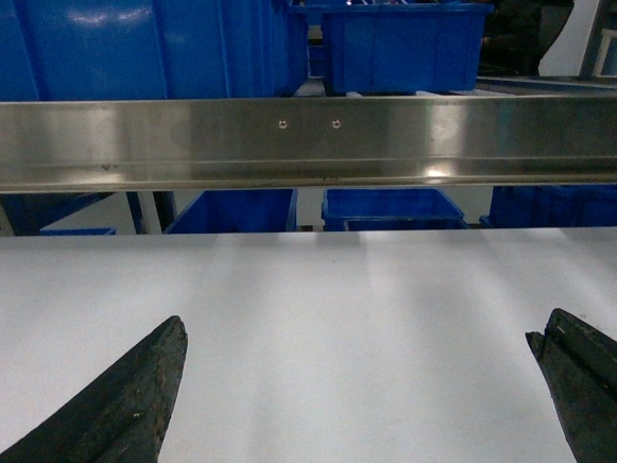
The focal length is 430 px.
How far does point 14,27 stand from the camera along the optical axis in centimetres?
43.9

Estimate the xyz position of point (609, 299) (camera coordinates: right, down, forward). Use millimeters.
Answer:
(314, 72, 437)

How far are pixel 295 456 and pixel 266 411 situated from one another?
0.044 meters

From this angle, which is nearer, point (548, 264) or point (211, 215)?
point (548, 264)

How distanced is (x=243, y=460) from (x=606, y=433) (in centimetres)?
26.8

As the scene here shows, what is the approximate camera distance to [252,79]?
1.493 ft

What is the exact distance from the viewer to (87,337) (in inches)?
16.25

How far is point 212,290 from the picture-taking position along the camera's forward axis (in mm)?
467

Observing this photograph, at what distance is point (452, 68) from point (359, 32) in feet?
0.698

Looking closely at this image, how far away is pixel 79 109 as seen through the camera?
17.84 inches

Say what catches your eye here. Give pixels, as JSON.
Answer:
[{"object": "seated person", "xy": [504, 23]}]

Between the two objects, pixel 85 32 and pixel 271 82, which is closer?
pixel 85 32

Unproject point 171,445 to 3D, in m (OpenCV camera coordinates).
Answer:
(-0.097, 0.152, 0.309)

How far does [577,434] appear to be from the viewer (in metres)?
0.081

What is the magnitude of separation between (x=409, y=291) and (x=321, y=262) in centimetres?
10.9

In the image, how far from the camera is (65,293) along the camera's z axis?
471mm

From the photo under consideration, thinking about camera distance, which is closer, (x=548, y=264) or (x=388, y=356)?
(x=388, y=356)

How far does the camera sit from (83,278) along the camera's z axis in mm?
494
